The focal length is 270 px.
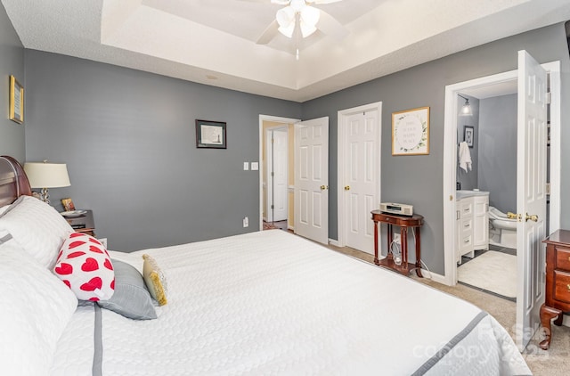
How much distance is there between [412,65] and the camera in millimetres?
3078

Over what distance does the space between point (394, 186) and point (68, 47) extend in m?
3.89

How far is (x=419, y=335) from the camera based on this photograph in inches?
39.8

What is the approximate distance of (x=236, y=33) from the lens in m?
3.24

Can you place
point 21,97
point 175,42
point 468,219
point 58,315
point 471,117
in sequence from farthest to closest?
point 471,117 > point 468,219 > point 175,42 > point 21,97 > point 58,315

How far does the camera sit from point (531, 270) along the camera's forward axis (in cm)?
193

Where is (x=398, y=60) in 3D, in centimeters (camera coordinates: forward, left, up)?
(292, -124, 140)

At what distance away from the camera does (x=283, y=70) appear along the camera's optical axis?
3.82 metres

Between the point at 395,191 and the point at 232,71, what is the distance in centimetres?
256

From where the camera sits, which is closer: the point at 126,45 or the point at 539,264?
the point at 539,264

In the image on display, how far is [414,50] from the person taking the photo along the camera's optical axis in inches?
106

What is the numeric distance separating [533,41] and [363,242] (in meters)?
2.79

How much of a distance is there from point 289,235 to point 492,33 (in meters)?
2.52

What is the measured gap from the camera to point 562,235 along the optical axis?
1985mm

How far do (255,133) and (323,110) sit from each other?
1.19 meters

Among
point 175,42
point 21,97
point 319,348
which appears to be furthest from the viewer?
point 175,42

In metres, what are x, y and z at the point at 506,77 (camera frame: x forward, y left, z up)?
(2.41, -2.00, 1.00)

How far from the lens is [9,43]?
6.90 ft

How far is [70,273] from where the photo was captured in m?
0.94

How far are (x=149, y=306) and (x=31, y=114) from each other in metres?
2.83

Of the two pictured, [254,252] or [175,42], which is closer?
[254,252]

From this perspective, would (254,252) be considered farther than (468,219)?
No

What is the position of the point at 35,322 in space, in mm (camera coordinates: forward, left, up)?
(657, 617, -333)
